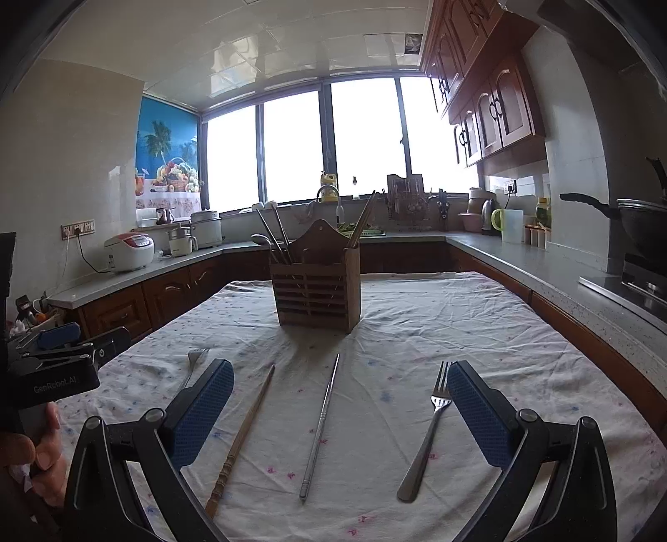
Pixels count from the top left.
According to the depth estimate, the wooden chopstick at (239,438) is 0.20 meters from the camera.
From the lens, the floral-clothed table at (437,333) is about 0.38 meters away.
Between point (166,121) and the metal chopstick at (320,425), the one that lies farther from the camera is point (166,121).
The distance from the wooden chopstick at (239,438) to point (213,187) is 2.66 meters.
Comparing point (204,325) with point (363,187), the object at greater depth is point (363,187).
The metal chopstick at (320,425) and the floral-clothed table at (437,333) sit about 0.25 meters from each other.
